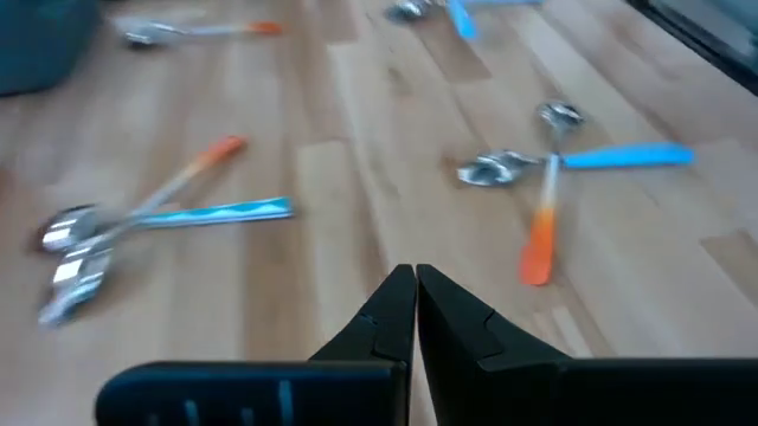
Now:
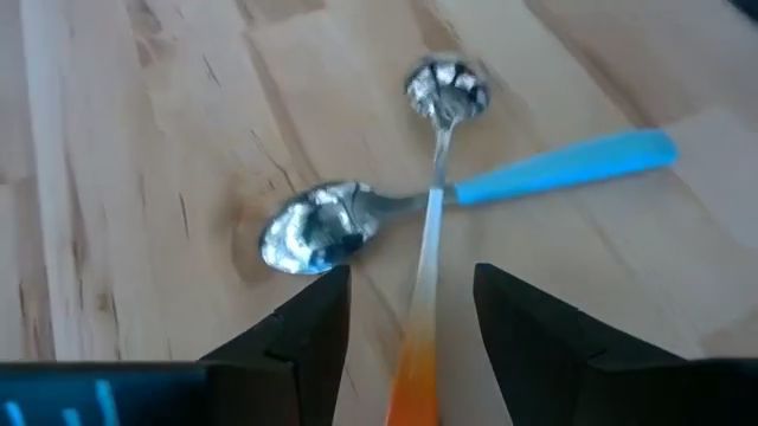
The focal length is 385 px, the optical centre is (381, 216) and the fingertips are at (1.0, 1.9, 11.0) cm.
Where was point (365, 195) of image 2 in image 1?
[515, 158]
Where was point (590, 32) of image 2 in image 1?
[647, 97]
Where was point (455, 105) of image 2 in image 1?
[564, 123]
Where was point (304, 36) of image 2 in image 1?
[481, 89]
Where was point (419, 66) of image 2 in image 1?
[541, 104]
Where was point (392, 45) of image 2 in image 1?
[526, 95]
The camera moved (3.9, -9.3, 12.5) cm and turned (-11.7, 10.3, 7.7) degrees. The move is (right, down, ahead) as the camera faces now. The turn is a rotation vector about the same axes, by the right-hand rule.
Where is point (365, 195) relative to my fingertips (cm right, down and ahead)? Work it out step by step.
Match in image 1: (515, 158)
Lens distortion: small
With the camera's turn undone = (515, 158) rotated by (11.7, -10.3, -7.7) degrees = (432, 65)
Shift in y = 65 - 195 = -130 px
Pixels from centre = 65 - 216 = -151 px
Depth = (focal length × move down - pixels from centre × move ahead) / shift = (385 × (-9.3) - (-151) × 12.5) / (-130) = (-3580.5 - (-1887.5)) / (-130) = -1693 / (-130) = 13.0 cm
Right of the camera = (x - centre x) × depth / focal length = (365 - 381) × 13.0 / 385 = -0.5 cm
Down from the camera = (y - centre y) × depth / focal length = (195 - 216) × 13.0 / 385 = -0.7 cm
Offset = (right, down, depth) - fingertips = (-0.5, -0.7, 13.0) - (1.0, 1.9, 11.0) = (-1.5, -2.6, 2.0) cm
Would the fingertips close on that exact spot? no
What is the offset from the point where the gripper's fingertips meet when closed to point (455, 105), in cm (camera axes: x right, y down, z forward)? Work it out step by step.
Match in image 1: (564, 123)
Lens distortion: small
With the camera's turn undone = (564, 123) rotated by (11.7, -10.3, -7.7) degrees = (476, 23)
Shift in y = 23 - 105 = -82 px
Pixels from centre = 23 - 216 = -193 px
Depth = (focal length × move down - pixels from centre × move ahead) / shift = (385 × (-9.3) - (-193) × 12.5) / (-82) = (-3580.5 - (-2412.5)) / (-82) = -1168 / (-82) = 14.2 cm
Right of the camera = (x - centre x) × depth / focal length = (455 - 381) × 14.2 / 385 = 2.7 cm
Down from the camera = (y - centre y) × depth / focal length = (105 - 216) × 14.2 / 385 = -4.1 cm
Offset = (right, down, depth) - fingertips = (2.7, -4.1, 14.2) - (1.0, 1.9, 11.0) = (1.7, -6.0, 3.2) cm
Would the fingertips close on that exact spot? no
